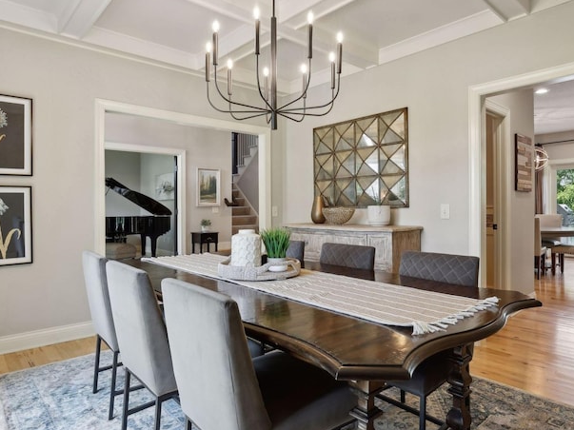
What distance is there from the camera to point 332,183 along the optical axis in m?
4.40

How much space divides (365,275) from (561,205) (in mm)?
8807

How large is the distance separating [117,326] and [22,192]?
195 centimetres

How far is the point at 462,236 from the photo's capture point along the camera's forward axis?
332 cm

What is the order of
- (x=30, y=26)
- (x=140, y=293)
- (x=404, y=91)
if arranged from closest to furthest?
1. (x=140, y=293)
2. (x=30, y=26)
3. (x=404, y=91)

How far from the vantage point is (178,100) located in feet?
13.3

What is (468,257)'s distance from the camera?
2.06 metres

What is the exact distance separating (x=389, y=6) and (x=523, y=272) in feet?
10.9

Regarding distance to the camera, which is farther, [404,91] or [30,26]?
[404,91]

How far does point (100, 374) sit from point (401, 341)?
7.79 ft

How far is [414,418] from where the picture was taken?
2.11 metres

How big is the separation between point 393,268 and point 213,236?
13.7 ft

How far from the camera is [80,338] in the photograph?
136 inches

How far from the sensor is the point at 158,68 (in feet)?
12.8

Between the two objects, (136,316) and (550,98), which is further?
(550,98)

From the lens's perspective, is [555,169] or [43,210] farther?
[555,169]

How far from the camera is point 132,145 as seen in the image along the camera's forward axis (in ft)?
20.7

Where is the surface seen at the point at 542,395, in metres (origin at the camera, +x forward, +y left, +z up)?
(2.35, -1.55, -1.10)

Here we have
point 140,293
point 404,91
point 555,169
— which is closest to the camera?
point 140,293

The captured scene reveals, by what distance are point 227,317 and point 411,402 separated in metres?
1.68

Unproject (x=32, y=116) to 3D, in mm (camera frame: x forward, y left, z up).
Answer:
(3211, 2078, 805)

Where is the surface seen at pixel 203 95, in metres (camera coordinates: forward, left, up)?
(4.25, 0.91, 1.29)

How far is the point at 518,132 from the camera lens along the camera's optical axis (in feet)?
14.7
